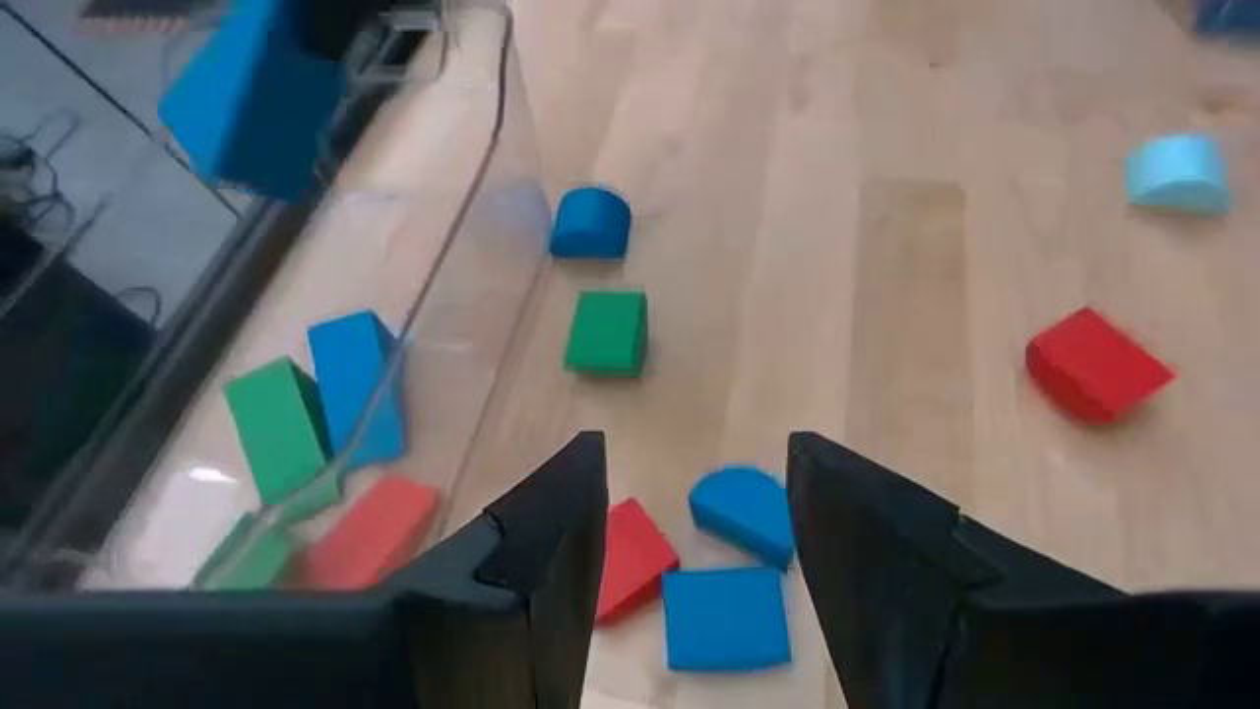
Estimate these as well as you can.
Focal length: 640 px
How far do you reckon the red block at 1095,373 is from the blue block at 723,601? No need to be exact. Answer in a sentence.
Answer:
The distance separating the red block at 1095,373 and the blue block at 723,601 is roughly 156 mm.
Quick one: is the blue block at 723,601 under 20 mm wide? Write 1 for yes and 0 for no.
Answer:
0
the depth at the red block at 1095,373? No need to be exact. Answer in a sentence.
Answer:
The camera sees the red block at 1095,373 at a depth of 225 mm.
